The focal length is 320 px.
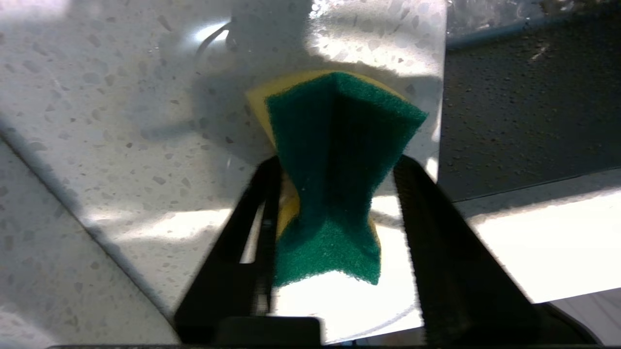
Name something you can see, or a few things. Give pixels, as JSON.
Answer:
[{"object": "creased green-and-yellow sponge", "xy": [335, 126]}]

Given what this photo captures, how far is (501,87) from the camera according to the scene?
0.247m

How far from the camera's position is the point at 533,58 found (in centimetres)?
26.5

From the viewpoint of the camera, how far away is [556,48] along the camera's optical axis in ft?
0.887

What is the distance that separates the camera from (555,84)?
0.800ft

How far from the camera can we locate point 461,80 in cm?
25.9

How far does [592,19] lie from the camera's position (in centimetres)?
28.9

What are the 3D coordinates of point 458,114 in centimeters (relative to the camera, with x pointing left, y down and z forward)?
(-11.1, -4.9, 23.6)

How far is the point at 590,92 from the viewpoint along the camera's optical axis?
23.4 cm

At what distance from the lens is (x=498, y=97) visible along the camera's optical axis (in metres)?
0.241
